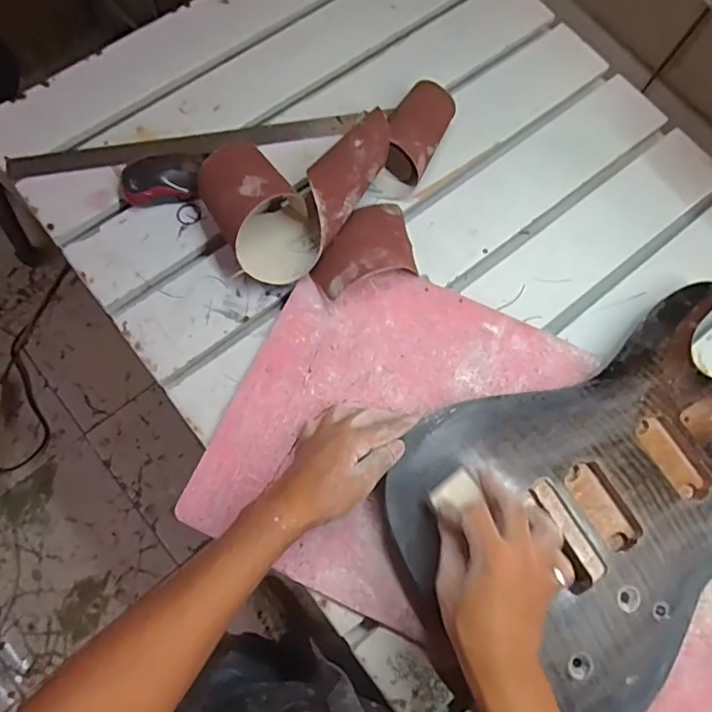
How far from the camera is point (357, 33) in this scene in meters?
0.70

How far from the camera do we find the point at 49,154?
0.64 m

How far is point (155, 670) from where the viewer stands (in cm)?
34.3

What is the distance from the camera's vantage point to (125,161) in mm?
614

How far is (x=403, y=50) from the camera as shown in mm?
699

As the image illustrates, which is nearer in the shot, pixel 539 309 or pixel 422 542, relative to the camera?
pixel 422 542

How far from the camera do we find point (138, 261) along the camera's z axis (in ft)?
1.97

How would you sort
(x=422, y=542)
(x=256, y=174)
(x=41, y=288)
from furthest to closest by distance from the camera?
(x=41, y=288) > (x=256, y=174) > (x=422, y=542)

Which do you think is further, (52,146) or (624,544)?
(52,146)

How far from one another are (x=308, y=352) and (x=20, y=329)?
115.4 cm

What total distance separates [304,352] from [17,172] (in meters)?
0.40

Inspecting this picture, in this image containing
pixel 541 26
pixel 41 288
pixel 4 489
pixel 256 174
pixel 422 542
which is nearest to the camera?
pixel 422 542

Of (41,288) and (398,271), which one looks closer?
(398,271)

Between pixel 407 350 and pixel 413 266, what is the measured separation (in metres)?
0.10

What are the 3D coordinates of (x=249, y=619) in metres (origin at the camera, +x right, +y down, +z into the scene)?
(-0.227, 0.559, 1.150)

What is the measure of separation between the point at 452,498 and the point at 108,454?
1.09 metres

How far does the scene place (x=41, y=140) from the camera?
25.53 inches

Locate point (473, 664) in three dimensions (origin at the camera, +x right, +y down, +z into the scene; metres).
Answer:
(0.084, 0.221, 0.387)

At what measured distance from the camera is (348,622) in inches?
20.15

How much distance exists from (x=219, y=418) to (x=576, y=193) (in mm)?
492

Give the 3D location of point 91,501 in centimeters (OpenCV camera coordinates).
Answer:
(-62.3, 34.2, 127.3)

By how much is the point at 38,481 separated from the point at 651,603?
1.32 meters

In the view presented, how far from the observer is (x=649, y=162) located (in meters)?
0.67
